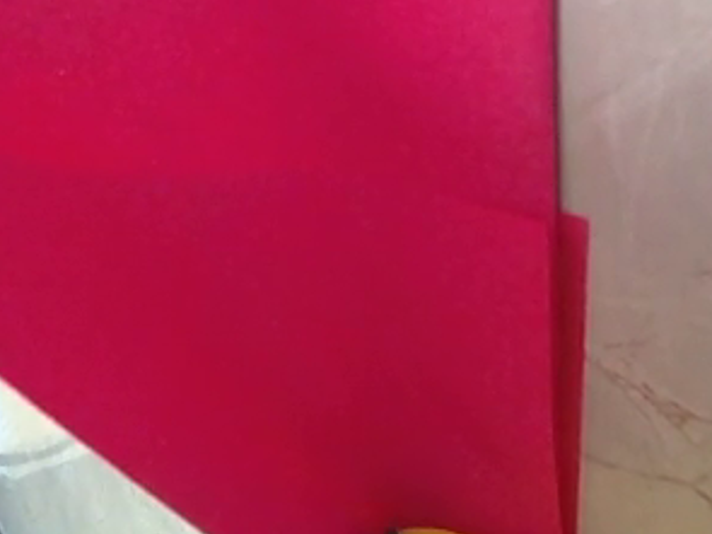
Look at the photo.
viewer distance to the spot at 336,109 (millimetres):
75
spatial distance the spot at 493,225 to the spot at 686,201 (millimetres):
16
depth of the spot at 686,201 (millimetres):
64
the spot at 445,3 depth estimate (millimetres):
70
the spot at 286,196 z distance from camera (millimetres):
76
